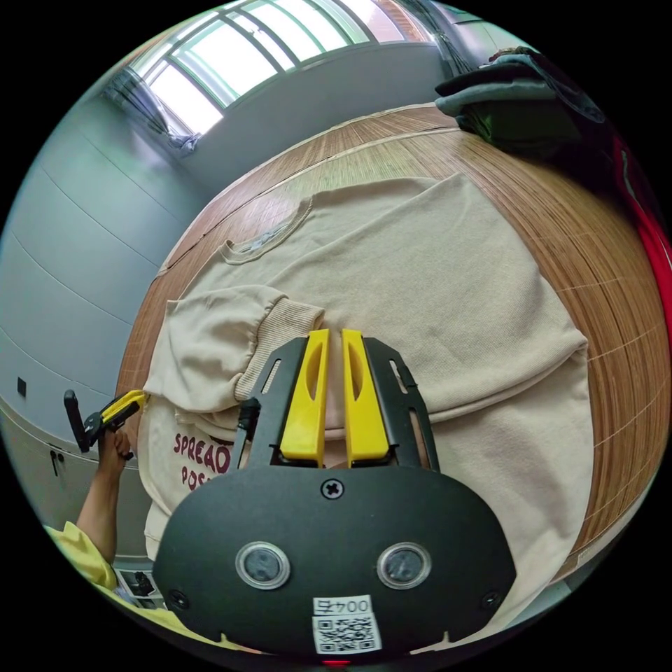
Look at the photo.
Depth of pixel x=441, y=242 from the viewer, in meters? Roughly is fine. 0.19 m
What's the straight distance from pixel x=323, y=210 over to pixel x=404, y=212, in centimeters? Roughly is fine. 16 cm
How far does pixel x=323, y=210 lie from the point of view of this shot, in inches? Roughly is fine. 12 in
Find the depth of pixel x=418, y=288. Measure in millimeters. 180 mm
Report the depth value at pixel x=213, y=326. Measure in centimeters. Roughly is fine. 24 cm
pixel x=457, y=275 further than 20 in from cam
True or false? false
